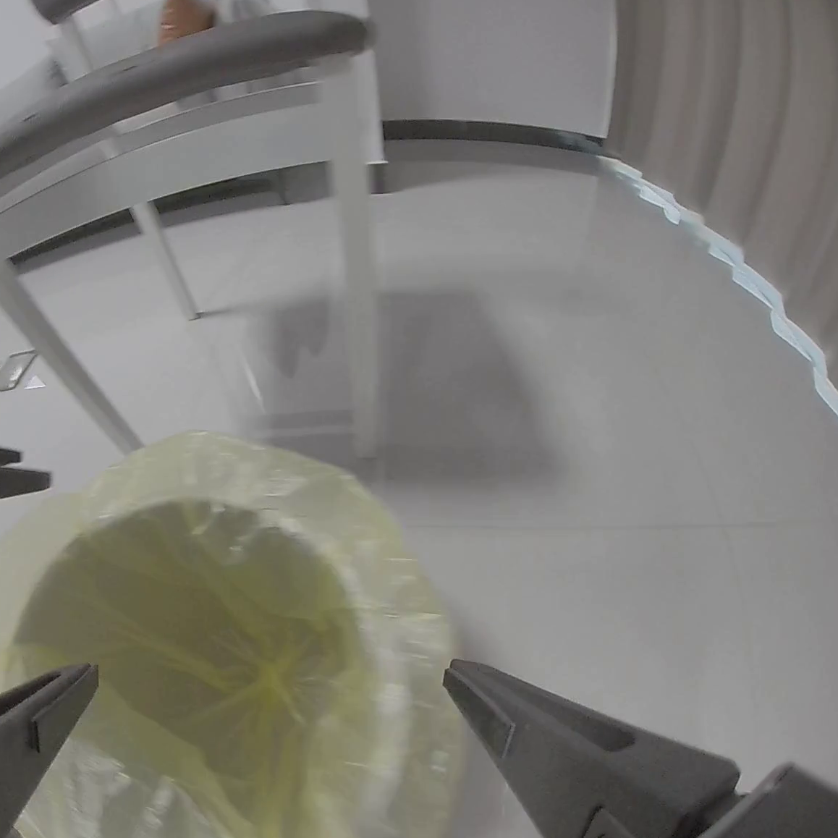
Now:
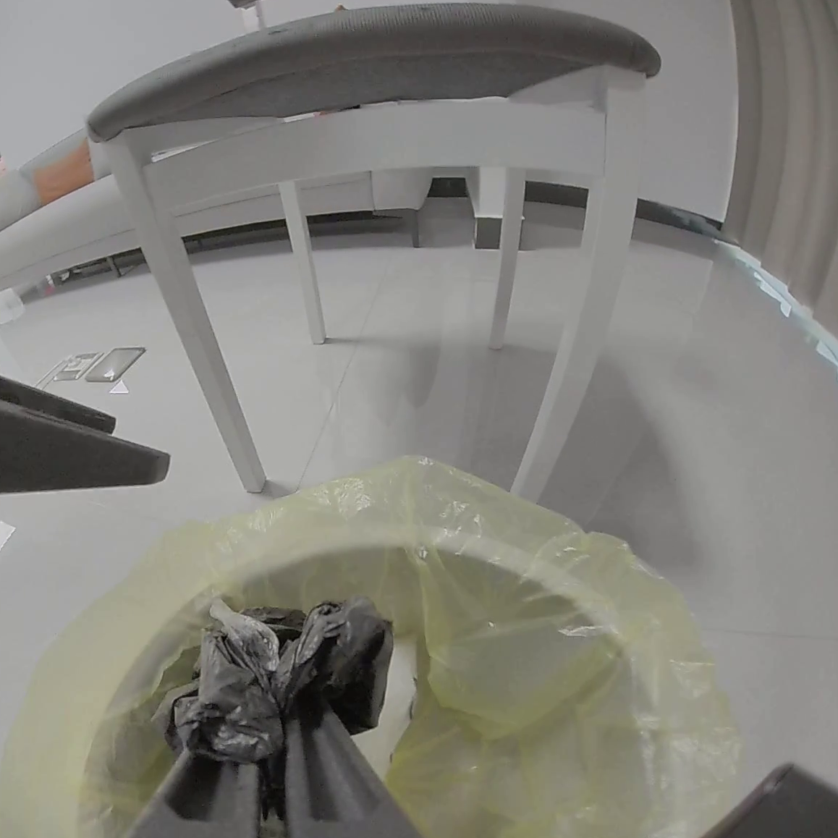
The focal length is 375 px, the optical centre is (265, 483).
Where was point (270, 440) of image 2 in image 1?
[153, 420]
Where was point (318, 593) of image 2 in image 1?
[134, 545]
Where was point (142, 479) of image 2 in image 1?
out of view
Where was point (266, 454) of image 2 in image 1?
[151, 433]
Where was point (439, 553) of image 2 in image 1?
[198, 505]
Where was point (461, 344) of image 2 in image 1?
[321, 298]
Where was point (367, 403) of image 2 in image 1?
[236, 370]
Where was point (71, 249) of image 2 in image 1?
out of view
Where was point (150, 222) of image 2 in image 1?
out of view
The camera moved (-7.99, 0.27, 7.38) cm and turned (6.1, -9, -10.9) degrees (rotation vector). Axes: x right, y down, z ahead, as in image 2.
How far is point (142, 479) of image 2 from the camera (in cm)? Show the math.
In image 1: out of view, so can't triangulate
Depth by eye ≈ 12.3 cm
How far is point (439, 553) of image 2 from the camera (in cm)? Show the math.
In image 1: (198, 505)
Lens distortion: too large to triangulate
Depth by eye ≈ 14.4 cm
